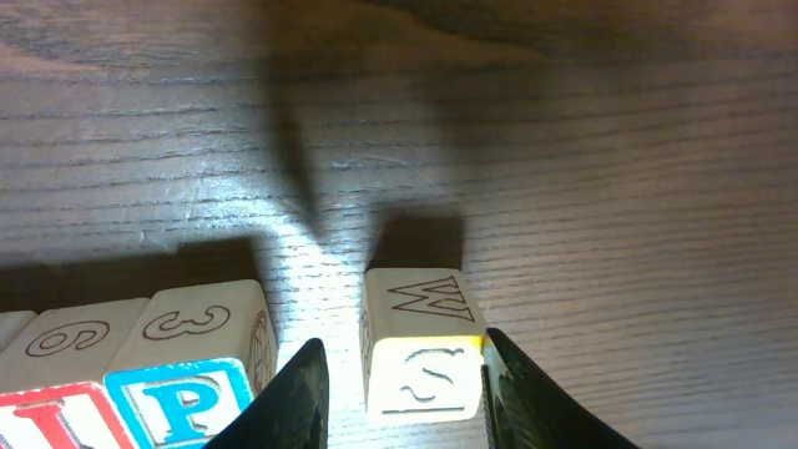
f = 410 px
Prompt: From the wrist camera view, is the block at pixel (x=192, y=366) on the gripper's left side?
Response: Yep

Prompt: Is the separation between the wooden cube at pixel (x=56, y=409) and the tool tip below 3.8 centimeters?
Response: Nope

